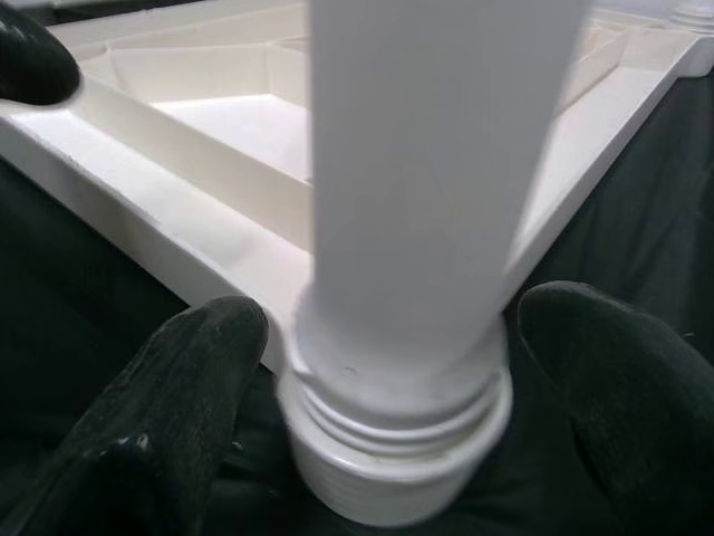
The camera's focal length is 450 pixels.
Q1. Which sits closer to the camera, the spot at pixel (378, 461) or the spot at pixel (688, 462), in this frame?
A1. the spot at pixel (688, 462)

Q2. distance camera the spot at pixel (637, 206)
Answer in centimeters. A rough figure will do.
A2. 23 cm

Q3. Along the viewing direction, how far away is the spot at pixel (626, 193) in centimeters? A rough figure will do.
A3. 23 cm

